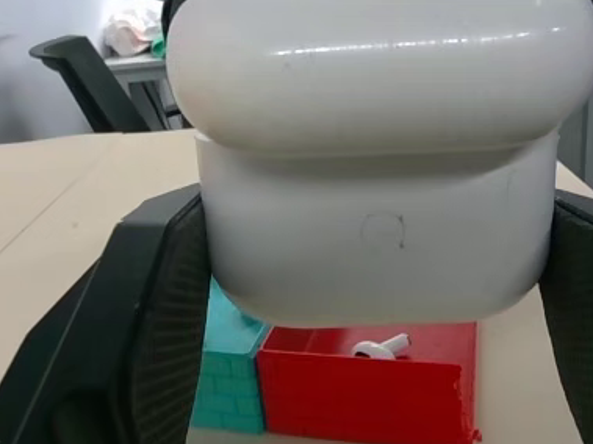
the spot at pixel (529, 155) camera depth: 7.9cm
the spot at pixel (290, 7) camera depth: 7.5cm
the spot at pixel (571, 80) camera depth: 7.1cm
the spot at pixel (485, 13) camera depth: 7.1cm
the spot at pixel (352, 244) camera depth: 8.4cm
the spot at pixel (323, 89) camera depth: 7.2cm
